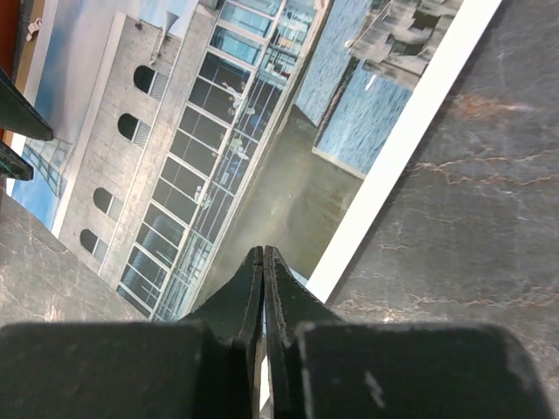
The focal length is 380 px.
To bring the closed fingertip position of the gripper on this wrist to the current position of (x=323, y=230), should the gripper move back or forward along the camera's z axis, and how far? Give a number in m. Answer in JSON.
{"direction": "forward", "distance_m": 0.063}

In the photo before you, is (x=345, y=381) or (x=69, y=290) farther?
(x=69, y=290)

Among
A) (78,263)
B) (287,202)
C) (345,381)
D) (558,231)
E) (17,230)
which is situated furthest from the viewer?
(17,230)

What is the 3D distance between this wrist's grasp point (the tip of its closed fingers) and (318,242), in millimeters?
71

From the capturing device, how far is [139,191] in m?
0.27

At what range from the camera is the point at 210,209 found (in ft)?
0.79

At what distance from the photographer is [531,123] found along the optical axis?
170mm

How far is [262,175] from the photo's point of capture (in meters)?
0.22

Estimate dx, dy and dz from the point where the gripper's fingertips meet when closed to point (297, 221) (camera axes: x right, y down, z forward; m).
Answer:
(0.016, -0.011, 0.069)

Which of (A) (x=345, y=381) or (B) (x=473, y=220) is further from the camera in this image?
(B) (x=473, y=220)

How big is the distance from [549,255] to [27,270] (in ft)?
1.28

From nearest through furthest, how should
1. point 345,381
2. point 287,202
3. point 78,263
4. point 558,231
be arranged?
point 345,381 < point 558,231 < point 287,202 < point 78,263

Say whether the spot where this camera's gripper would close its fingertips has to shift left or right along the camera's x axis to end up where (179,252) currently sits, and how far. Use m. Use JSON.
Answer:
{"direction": "left", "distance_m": 0.063}

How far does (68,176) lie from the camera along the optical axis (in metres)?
0.29

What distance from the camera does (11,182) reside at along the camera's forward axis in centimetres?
33.0

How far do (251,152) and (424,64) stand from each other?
0.339 feet

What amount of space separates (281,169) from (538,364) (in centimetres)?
15.9

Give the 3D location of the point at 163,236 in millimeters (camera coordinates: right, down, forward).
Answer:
(-81, 19, 260)

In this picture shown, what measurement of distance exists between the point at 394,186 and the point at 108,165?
0.20m

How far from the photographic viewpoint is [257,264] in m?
0.12

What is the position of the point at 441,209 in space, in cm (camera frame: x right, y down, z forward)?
(8.0, 0.0, 18.9)

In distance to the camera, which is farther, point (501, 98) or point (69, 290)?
point (69, 290)

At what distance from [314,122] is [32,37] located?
0.26 metres

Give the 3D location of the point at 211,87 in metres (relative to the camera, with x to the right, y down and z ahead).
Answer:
(-0.042, -0.075, 0.232)

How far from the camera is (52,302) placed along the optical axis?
325mm

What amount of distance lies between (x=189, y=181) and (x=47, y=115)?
151 mm

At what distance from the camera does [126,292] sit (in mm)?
283
